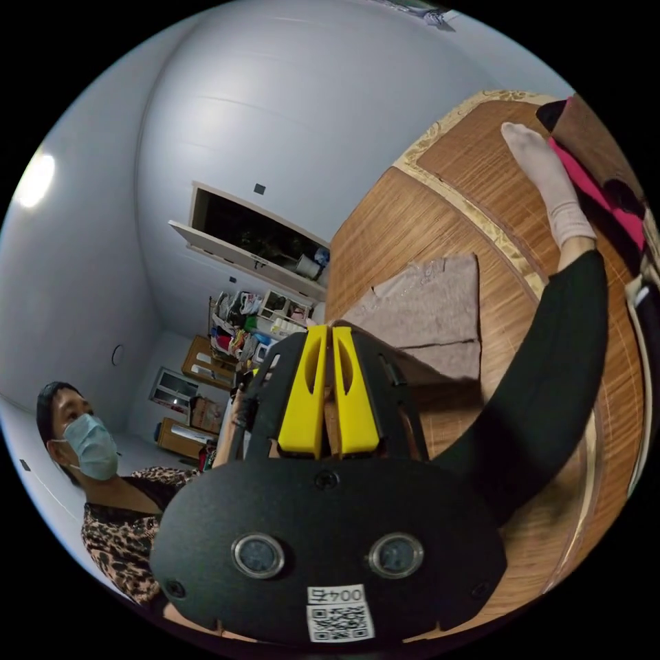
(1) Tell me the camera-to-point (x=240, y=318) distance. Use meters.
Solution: 3.69m
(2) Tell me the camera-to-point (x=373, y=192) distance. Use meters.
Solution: 1.40m
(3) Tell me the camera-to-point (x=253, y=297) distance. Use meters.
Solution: 3.68m
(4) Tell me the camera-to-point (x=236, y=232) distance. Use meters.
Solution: 3.44m
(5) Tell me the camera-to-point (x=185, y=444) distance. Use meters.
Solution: 3.99m
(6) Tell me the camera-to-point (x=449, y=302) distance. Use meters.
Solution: 0.52m
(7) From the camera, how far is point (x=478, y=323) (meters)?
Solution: 0.43m
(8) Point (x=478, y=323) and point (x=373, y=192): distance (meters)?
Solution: 1.56m
